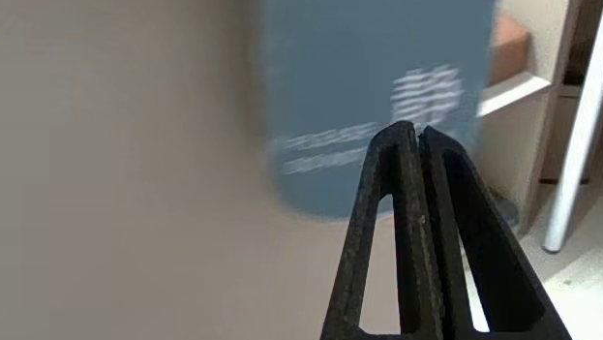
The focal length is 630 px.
- Which is closest to the camera between point [357, 68] and point [519, 91]?
- point [357, 68]
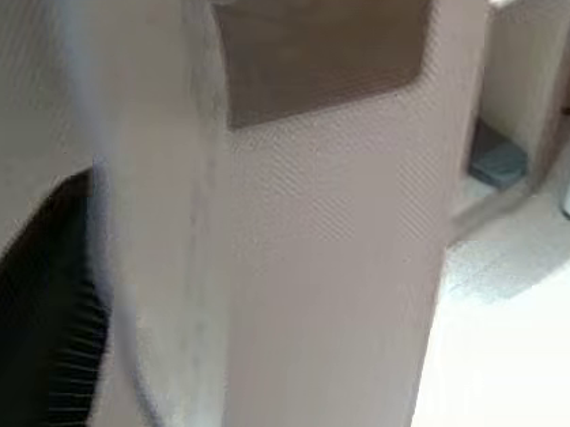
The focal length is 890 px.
- Which is closest to the camera between point [248, 310] and point [554, 282]?
- point [248, 310]
